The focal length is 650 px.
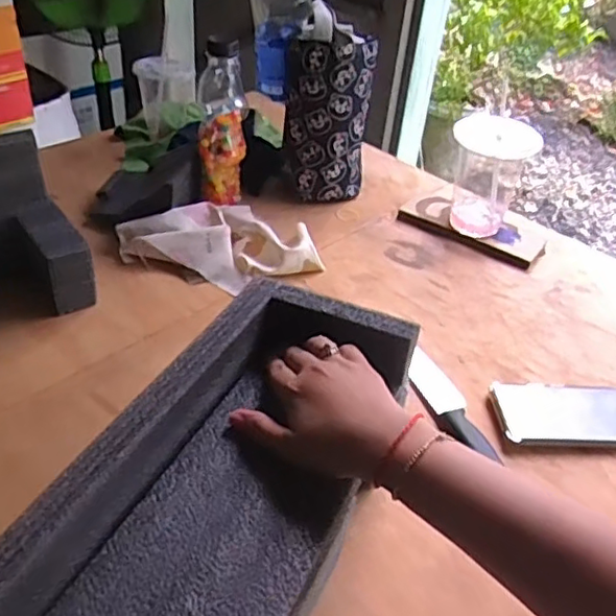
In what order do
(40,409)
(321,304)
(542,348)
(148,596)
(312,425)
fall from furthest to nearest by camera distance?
(542,348), (40,409), (321,304), (312,425), (148,596)

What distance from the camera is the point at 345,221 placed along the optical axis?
3.075ft

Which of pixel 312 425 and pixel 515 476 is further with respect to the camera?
pixel 312 425

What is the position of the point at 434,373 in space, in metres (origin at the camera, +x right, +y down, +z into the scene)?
(0.138, 0.071, 0.708)

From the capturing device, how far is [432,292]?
0.83 metres

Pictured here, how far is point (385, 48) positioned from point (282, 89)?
0.57 m

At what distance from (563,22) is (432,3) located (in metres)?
0.61

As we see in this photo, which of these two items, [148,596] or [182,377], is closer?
[148,596]

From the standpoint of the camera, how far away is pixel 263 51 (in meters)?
0.94

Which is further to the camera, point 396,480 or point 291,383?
point 291,383

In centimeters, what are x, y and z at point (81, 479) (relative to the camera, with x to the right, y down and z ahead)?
(-13.6, 10.3, 38.9)

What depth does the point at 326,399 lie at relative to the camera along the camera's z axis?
0.45m

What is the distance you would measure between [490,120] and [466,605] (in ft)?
2.04

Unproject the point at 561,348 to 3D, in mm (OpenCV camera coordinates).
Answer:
(297, 47, 761)

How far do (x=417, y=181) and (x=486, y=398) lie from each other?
0.48 m

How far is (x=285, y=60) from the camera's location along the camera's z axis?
3.009 feet

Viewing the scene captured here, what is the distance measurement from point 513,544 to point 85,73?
1.99 meters

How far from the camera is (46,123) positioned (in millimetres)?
1495

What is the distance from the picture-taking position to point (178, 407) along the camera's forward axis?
448 millimetres

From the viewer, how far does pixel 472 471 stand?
1.299 ft

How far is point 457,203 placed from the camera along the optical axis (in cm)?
93.8

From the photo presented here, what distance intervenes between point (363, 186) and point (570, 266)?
0.33 metres

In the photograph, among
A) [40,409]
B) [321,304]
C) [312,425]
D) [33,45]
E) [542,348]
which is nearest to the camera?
[312,425]
